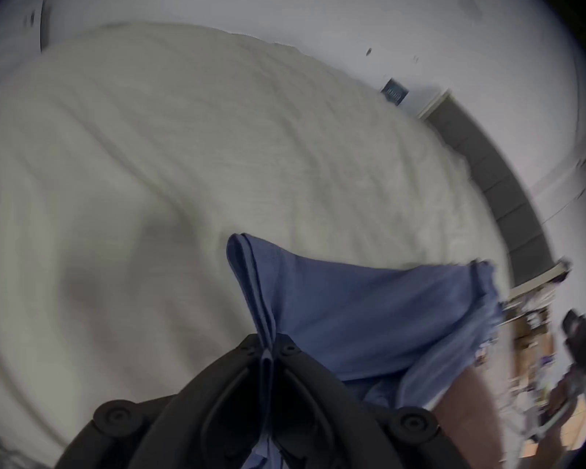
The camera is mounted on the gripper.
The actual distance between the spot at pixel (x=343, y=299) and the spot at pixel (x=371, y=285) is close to 4.0cm.
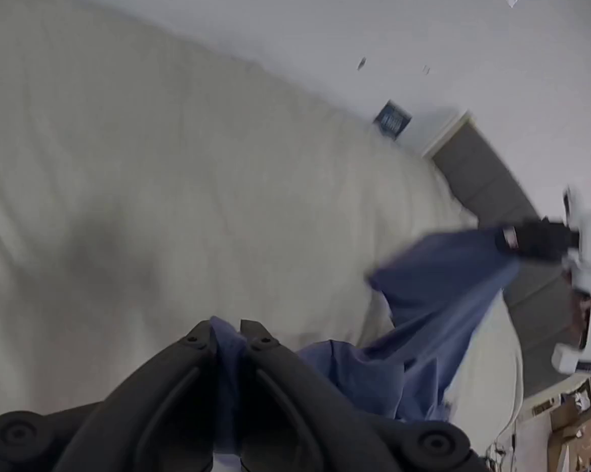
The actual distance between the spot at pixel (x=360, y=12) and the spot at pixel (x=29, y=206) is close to 107.8cm.
